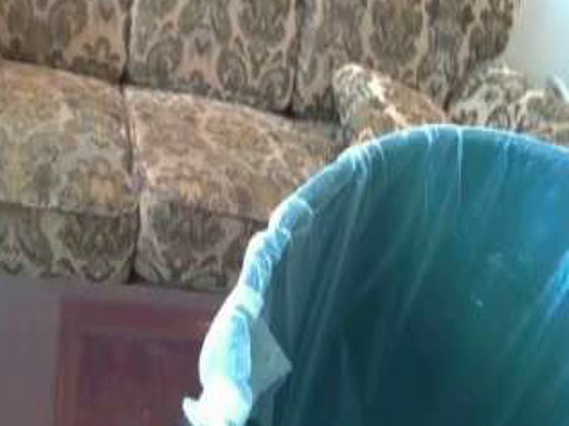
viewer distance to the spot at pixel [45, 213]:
1.15 m.
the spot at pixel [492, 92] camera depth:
2.03 m.
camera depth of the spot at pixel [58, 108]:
1.39 m.
